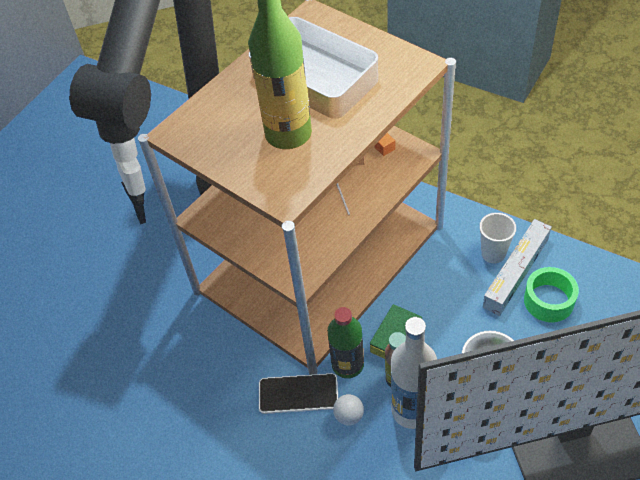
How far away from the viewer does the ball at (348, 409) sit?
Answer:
Looks like 148 cm.
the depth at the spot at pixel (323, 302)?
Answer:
About 166 cm from the camera.
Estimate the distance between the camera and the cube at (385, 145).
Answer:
Roughly 156 cm from the viewpoint.
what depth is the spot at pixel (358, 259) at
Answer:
I'd estimate 171 cm.
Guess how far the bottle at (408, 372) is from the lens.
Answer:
Somewhere near 135 cm.
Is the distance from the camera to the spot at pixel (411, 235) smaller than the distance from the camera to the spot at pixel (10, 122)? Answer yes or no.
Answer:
Yes
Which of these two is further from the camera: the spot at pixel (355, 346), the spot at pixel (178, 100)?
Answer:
The spot at pixel (178, 100), it's more distant.
